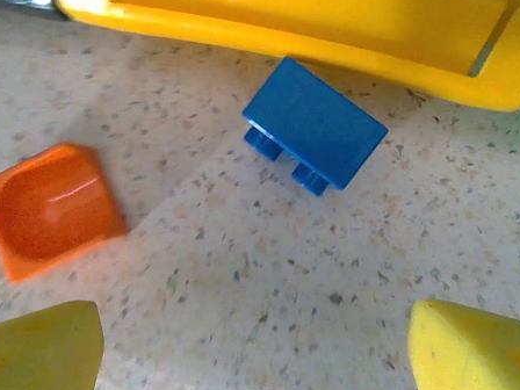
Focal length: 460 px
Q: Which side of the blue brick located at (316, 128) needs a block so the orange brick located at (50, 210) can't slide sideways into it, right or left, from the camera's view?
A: Left.
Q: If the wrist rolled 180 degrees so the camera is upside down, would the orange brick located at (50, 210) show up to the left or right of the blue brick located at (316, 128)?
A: Right.
